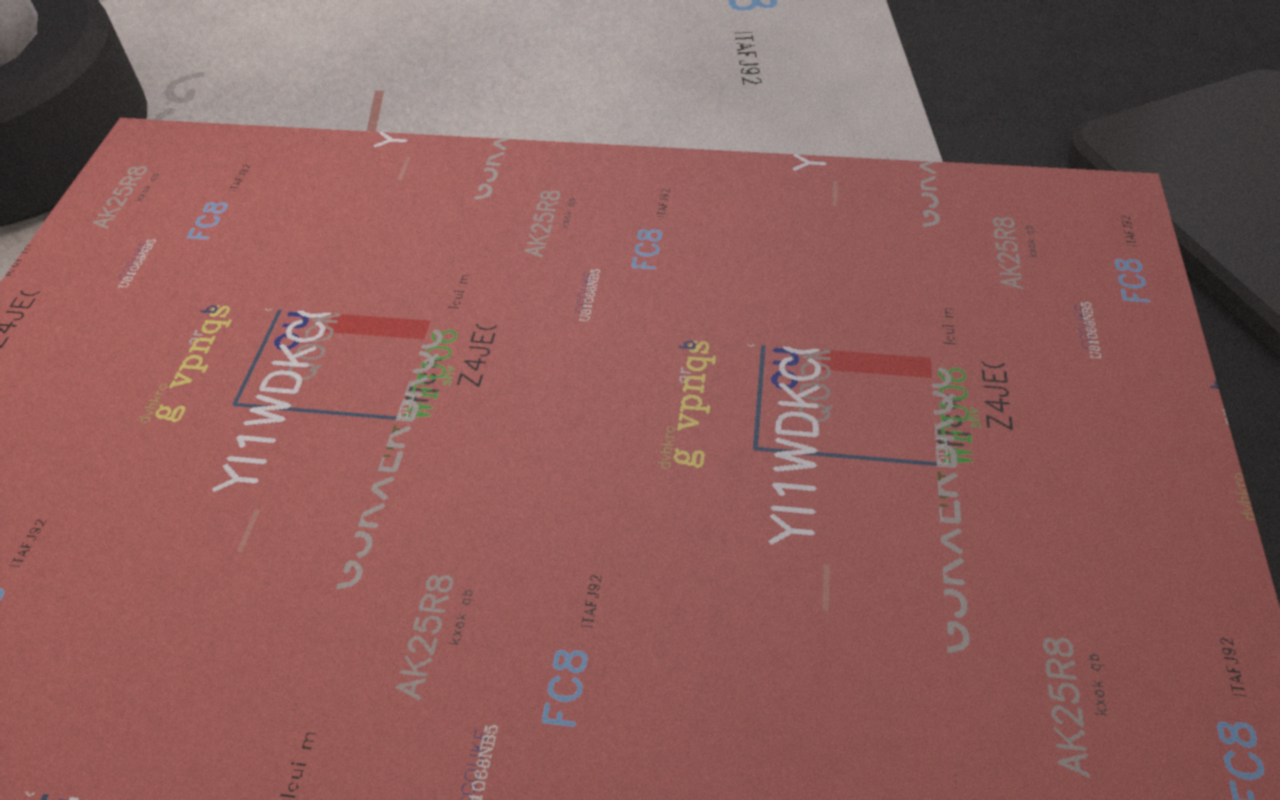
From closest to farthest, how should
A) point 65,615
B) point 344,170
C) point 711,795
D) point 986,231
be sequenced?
1. point 711,795
2. point 65,615
3. point 986,231
4. point 344,170

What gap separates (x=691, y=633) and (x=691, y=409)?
4.5 cm

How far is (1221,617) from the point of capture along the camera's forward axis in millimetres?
164

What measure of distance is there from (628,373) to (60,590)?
105 millimetres

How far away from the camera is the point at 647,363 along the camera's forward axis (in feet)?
0.662

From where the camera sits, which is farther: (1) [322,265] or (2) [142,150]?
(2) [142,150]

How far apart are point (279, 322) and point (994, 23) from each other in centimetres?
24.7

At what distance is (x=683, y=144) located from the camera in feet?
0.983

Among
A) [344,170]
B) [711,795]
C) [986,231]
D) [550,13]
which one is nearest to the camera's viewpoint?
[711,795]

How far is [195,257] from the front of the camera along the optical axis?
8.88 inches

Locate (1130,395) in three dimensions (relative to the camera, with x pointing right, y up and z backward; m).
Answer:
(0.091, 0.001, -0.193)

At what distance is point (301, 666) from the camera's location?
6.47 inches

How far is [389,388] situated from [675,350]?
0.056m

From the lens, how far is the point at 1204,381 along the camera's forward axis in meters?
0.194

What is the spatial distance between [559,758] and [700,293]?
0.099 metres

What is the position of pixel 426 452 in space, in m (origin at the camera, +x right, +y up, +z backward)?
(-0.039, -0.010, -0.190)

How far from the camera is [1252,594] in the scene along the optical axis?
0.546 ft

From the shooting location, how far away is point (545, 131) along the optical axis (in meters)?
0.306

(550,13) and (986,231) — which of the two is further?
(550,13)

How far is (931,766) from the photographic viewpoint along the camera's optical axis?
15.1 cm

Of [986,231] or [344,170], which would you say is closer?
[986,231]

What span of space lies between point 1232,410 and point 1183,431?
0.190ft

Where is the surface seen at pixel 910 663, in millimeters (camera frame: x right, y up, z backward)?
(42, -41, -161)
